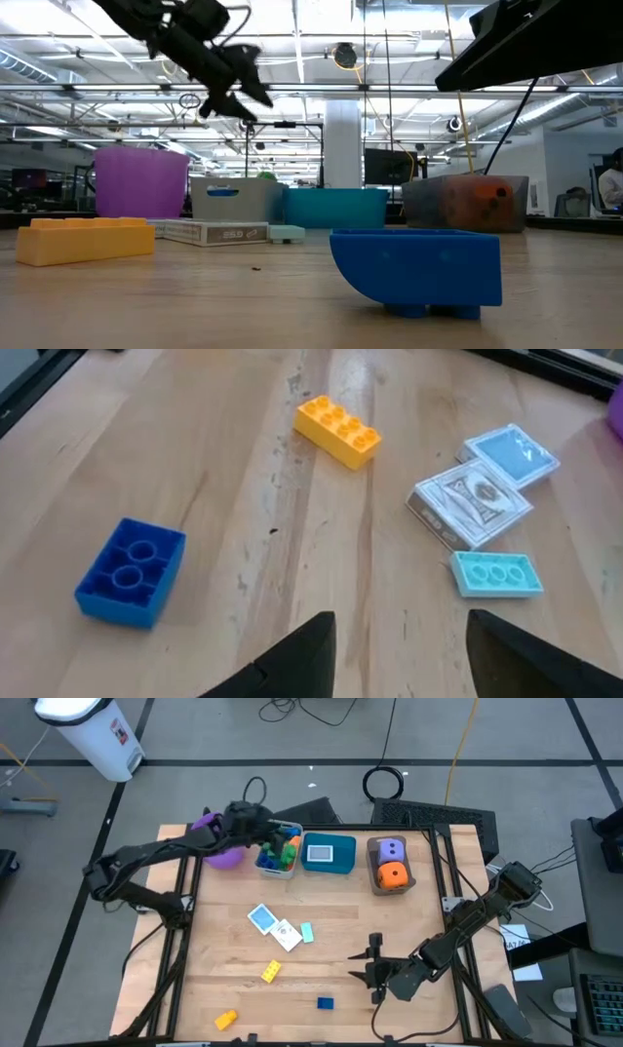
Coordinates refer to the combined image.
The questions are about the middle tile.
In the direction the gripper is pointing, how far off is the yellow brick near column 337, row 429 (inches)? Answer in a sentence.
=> Along the tool axis, the yellow brick near column 337, row 429 sits beyond the tool tip by 9.1 in.
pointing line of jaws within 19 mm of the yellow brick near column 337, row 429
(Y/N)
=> N
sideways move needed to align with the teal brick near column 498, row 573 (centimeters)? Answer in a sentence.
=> Measured left/right from the fingertips, the teal brick near column 498, row 573 sits 8.6 cm to the right.
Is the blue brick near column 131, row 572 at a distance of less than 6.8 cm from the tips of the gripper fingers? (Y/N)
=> N
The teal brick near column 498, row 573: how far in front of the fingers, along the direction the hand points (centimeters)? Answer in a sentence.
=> The axial distance from the jaws to the teal brick near column 498, row 573 is 17.2 cm.
